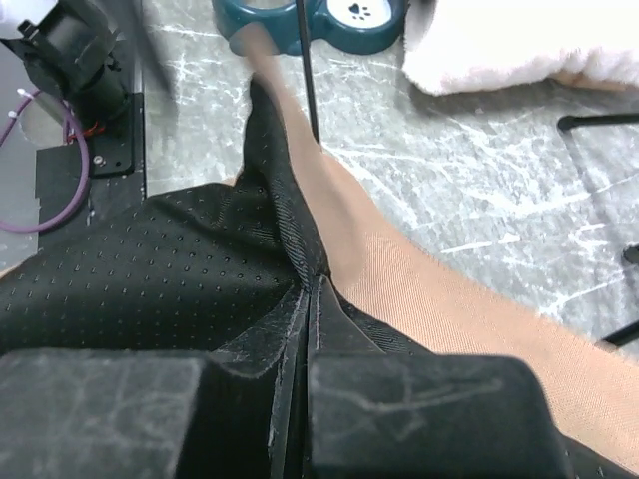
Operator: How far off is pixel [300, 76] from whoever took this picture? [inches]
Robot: About 20.7 inches.
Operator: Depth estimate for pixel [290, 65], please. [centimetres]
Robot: The camera is 53.2 centimetres from pixel [290, 65].
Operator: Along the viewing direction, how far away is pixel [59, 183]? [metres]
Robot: About 0.463 metres from the camera.
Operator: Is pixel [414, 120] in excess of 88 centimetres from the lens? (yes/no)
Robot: No
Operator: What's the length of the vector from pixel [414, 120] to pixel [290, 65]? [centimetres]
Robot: I'd say 18.5 centimetres.
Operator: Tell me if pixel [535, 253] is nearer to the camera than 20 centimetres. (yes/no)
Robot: No
